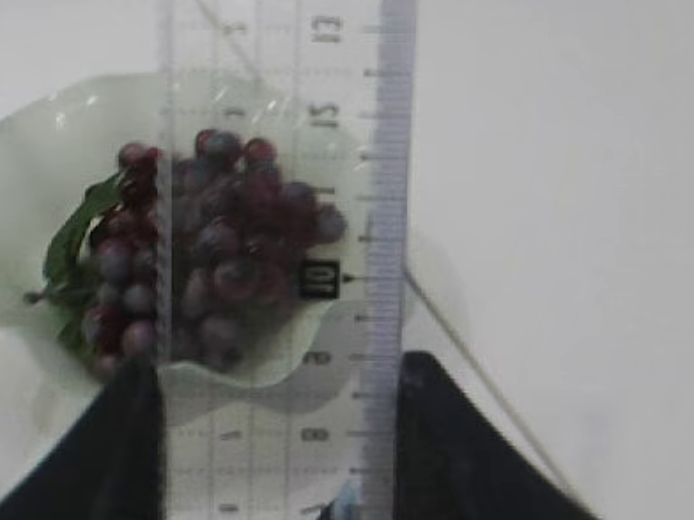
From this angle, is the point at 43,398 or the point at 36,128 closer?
the point at 43,398

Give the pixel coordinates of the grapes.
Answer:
(153, 266)

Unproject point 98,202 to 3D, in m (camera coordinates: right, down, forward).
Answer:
(-0.115, -0.026, 0.393)

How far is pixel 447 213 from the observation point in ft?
1.654

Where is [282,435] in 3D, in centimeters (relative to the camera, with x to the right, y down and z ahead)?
(-0.8, 2.2, 11.2)

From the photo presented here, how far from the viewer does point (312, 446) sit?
112 millimetres

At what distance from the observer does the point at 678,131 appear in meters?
0.575

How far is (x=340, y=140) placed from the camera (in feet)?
0.347

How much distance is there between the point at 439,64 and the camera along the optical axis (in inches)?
24.01

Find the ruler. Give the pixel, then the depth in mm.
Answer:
(282,124), 104 mm

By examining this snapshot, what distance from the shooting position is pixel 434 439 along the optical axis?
0.095 meters

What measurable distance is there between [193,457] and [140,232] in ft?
0.936

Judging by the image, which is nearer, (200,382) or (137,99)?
(200,382)

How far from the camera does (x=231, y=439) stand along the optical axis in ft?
0.367

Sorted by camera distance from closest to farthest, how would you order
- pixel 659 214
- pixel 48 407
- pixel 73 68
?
pixel 48 407 < pixel 659 214 < pixel 73 68

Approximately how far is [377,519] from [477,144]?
454mm

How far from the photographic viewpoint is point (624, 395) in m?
0.427

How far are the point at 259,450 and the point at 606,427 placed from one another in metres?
0.332

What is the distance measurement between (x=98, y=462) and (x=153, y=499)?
0.59 inches
